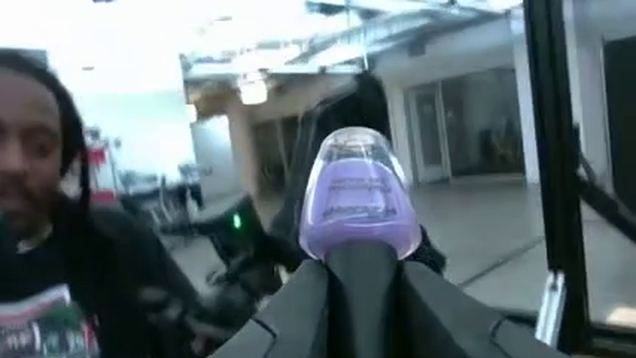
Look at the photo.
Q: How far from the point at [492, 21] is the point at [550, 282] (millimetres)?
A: About 4804 mm
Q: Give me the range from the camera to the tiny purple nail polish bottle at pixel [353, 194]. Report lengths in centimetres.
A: About 10.1 cm
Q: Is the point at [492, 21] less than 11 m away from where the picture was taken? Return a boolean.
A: True
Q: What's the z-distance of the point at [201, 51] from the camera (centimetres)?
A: About 480.6 cm
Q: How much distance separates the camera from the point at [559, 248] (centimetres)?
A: About 58.3 cm
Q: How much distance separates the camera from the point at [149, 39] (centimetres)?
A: About 457.2 cm
